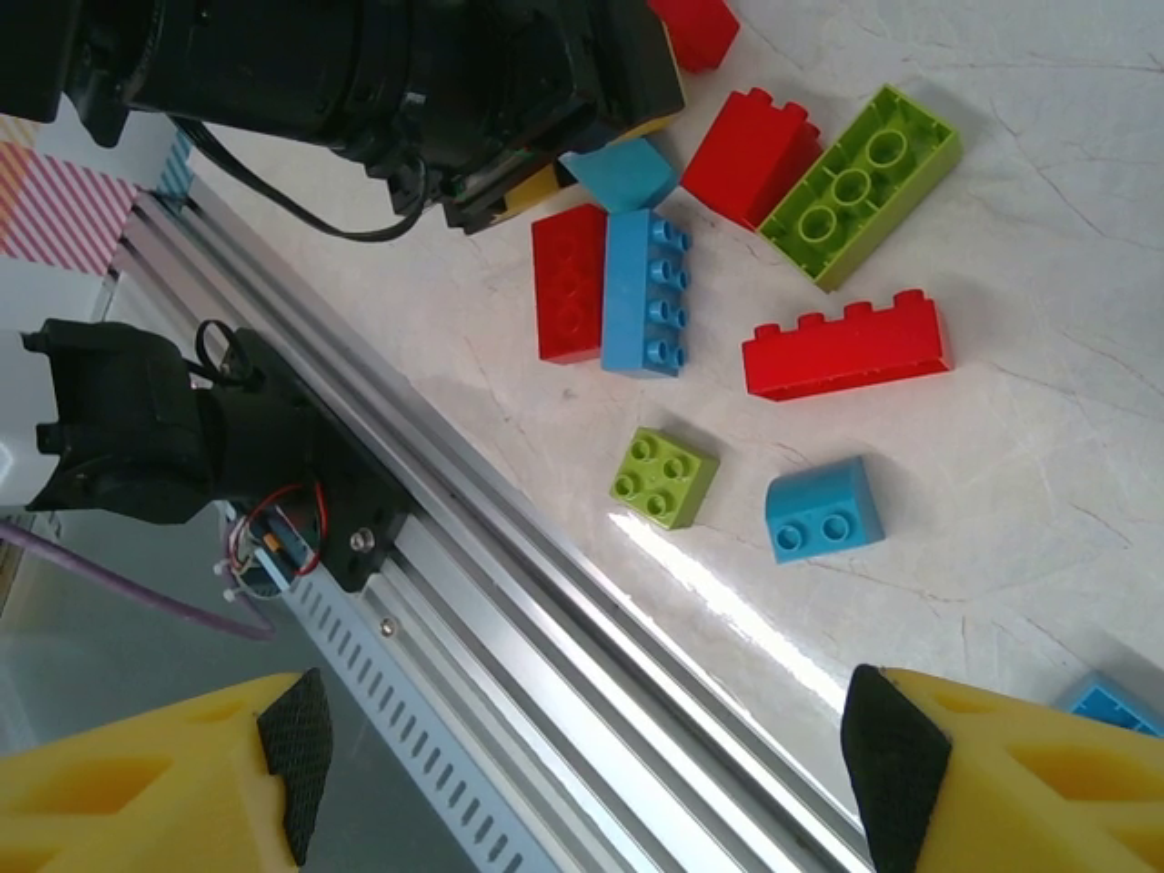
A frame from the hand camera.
Prompt: Do you have the small lime green lego in sight?
Response: Yes.

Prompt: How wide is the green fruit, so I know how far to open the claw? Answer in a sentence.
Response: The camera can't see the green fruit from here.

Prompt: Is there a long red lego in view?
Response: Yes.

Prompt: Find a sloped blue lego. Give the pixel, then the depth in cm.
Response: (822, 510), 23.8 centimeters

Prompt: Find an aluminium rail and give the pixel.
Response: (546, 619)

